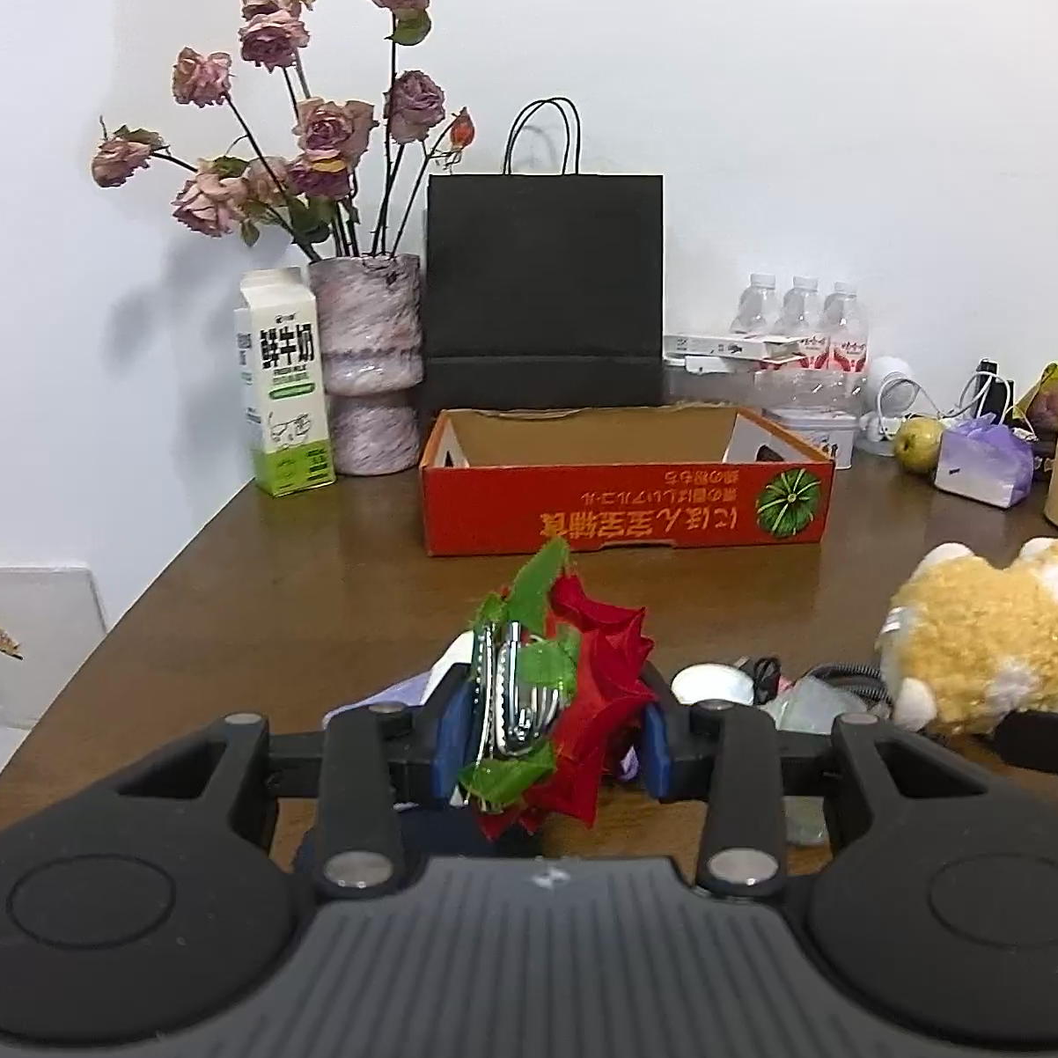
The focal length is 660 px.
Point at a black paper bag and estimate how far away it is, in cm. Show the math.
Location: (541, 290)
Edges: (422, 295), (662, 293)
Span in the image = √((662 - 422)² + (295 - 293)²) = 240 px
Actual span ≈ 25.3 cm
Depth = focal length · actual span / span in the image = 660 · 25.3 / 240 = 69.6 cm
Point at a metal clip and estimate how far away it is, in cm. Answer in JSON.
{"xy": [512, 715], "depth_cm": 12.3}
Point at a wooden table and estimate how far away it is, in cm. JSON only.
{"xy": [346, 546], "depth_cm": 52.2}
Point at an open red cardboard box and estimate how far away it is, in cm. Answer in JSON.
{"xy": [626, 495], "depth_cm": 49.0}
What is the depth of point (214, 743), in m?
0.08
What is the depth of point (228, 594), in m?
0.44
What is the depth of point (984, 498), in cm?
61.5
